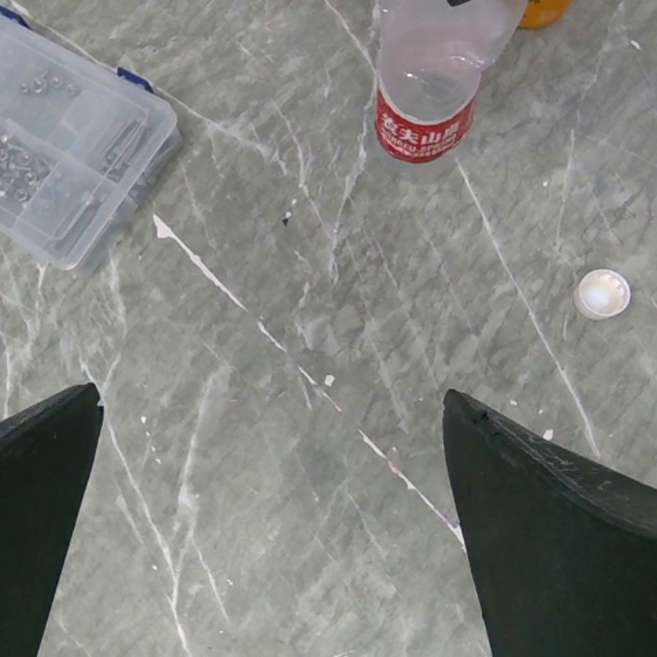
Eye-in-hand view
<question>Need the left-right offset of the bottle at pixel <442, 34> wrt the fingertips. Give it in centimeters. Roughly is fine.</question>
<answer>8 cm right</answer>
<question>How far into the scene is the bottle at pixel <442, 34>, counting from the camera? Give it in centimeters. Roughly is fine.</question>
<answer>~29 cm</answer>
